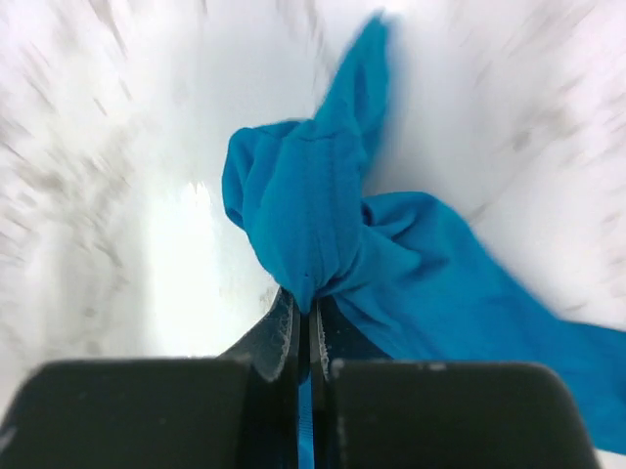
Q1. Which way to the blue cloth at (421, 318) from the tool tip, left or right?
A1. To grasp the blue cloth at (421, 318), the jaws have to slide right.

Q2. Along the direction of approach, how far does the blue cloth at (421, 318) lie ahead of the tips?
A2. In the pointing direction, the distance still to close between the jaws and the blue cloth at (421, 318) is 2.2 in.

